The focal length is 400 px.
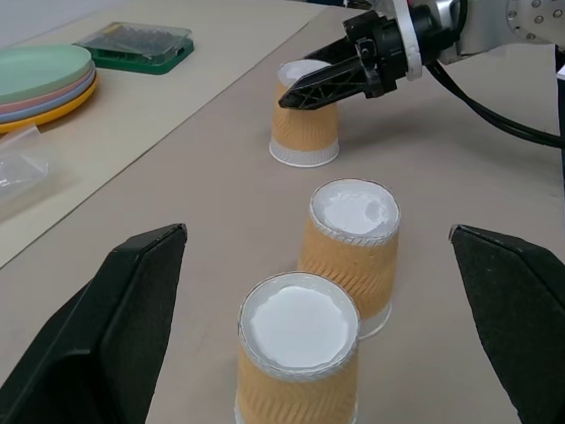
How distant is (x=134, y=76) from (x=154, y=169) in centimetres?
22.5

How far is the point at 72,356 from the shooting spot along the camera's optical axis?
57 mm

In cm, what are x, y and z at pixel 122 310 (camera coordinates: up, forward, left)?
(-1.6, 6.5, 2.6)

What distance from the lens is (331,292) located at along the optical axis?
17.7cm

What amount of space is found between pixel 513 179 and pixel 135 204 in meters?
0.336

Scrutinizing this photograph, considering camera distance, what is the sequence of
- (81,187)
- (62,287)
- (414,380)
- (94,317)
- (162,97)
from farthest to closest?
(162,97) → (81,187) → (62,287) → (414,380) → (94,317)

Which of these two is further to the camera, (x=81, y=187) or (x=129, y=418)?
(x=81, y=187)

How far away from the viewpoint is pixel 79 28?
677mm

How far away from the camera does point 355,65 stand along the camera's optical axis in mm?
311

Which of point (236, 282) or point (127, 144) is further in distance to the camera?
point (127, 144)

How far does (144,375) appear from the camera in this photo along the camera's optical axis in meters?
0.074

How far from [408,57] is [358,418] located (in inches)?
10.14

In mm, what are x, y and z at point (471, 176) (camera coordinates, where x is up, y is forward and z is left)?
(32, 361, -172)

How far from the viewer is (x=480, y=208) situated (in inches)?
12.95

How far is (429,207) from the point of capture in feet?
1.081

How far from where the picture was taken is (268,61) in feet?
1.851

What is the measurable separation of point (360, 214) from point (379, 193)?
1.9cm

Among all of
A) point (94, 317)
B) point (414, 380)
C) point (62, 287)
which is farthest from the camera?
point (62, 287)

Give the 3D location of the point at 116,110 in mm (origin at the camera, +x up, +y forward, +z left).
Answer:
(117, 459, 191)

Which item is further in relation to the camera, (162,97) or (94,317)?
(162,97)

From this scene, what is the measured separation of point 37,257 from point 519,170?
1.365 ft

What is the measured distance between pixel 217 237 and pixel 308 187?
0.309ft

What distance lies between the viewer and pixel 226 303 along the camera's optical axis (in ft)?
0.862
